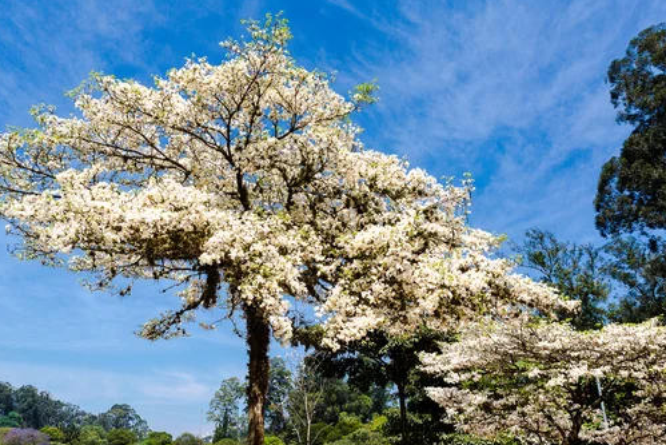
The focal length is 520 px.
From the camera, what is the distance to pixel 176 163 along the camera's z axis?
39.9 ft

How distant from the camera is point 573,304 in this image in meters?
11.7

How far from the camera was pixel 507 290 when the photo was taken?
11.4m

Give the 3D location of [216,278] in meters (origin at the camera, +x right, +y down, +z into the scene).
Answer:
(-2.59, 1.25, 11.59)

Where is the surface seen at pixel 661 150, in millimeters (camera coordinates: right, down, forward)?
(19382, -4275, 31250)

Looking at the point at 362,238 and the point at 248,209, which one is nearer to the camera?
the point at 362,238

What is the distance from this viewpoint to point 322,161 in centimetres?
1230

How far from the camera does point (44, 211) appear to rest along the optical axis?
31.9 ft

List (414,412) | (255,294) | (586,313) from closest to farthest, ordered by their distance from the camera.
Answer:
1. (255,294)
2. (414,412)
3. (586,313)

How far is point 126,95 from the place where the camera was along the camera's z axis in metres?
10.8

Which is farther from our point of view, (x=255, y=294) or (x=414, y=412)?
(x=414, y=412)

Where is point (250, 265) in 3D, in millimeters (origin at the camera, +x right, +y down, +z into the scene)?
(-1549, 793, 9711)

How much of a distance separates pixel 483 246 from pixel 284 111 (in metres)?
5.62

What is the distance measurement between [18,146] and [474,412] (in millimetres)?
13653

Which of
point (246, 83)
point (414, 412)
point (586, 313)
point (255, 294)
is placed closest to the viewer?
point (255, 294)

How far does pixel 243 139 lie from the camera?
12.2 meters

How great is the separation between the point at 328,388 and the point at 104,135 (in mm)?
62286

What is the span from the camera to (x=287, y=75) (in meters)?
11.2

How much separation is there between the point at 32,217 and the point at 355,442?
1790 inches

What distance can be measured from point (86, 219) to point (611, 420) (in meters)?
15.2

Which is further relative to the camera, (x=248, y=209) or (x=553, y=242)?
(x=553, y=242)

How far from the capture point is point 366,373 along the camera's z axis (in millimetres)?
28412

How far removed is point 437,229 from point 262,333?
448 cm
